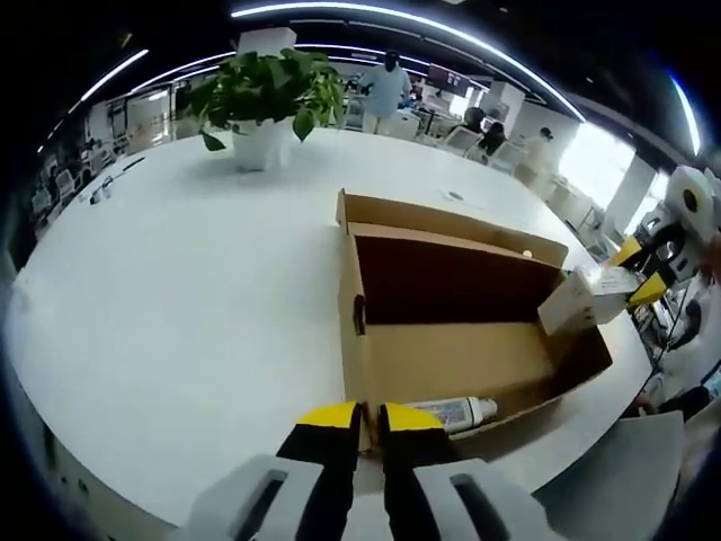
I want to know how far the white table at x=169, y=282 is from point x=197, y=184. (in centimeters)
~30.5 cm
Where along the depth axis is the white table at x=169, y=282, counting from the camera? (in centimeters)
~21.6 cm
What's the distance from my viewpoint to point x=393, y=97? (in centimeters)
~191.6 cm
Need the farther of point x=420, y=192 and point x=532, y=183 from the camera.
point x=532, y=183
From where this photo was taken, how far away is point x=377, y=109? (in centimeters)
~203.6 cm
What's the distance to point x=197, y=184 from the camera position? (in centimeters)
~37.6 cm
